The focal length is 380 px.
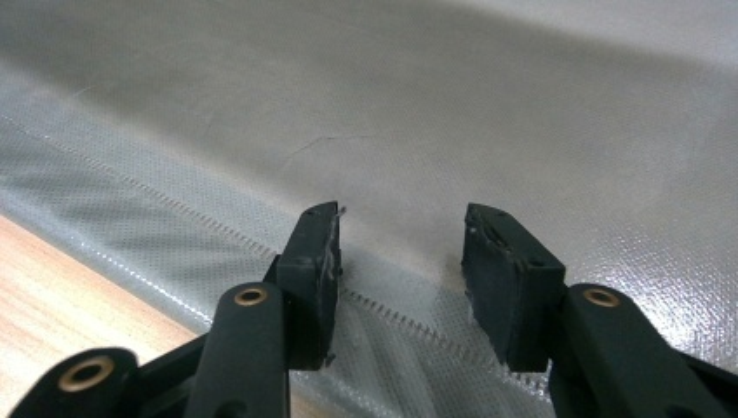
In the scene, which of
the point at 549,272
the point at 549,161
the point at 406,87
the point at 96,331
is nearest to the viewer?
the point at 549,272

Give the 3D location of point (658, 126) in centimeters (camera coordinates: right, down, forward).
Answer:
(10.7, -3.0, 13.8)

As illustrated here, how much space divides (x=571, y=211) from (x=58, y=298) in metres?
0.151

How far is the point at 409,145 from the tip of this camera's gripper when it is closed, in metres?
0.039

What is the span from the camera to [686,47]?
0.530 feet

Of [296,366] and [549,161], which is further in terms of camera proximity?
[549,161]

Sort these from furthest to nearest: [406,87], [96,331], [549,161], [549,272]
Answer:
[406,87]
[549,161]
[96,331]
[549,272]

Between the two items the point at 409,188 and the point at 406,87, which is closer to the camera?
the point at 409,188

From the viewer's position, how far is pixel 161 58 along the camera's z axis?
17.3 centimetres

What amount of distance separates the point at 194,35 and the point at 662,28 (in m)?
0.216

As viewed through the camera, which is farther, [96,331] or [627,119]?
[627,119]

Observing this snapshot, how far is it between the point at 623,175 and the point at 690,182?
0.067ft

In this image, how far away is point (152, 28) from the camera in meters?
0.185

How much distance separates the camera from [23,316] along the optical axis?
0.359 ft

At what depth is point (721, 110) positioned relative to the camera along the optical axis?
5.55 inches

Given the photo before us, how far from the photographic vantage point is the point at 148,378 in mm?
56

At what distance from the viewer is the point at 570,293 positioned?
6.4 cm

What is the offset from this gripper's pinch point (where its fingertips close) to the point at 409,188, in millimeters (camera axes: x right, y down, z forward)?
(4, -12, 1)

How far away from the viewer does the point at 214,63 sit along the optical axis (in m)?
0.168

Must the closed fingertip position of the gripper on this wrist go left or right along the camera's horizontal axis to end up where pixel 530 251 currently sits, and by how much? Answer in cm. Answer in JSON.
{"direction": "right", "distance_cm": 2.1}

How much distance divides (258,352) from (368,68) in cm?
13.5

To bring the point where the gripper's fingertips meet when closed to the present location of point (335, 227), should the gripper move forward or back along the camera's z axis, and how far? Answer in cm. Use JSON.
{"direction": "back", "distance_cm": 2.8}

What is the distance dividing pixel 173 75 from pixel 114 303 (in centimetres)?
10.3

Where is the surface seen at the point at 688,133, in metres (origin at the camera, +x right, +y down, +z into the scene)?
(0.115, -0.027, 0.135)

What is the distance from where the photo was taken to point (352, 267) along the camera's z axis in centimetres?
9.7

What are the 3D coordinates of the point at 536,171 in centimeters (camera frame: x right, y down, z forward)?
(5.7, -1.3, 12.8)

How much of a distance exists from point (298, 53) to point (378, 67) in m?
0.038
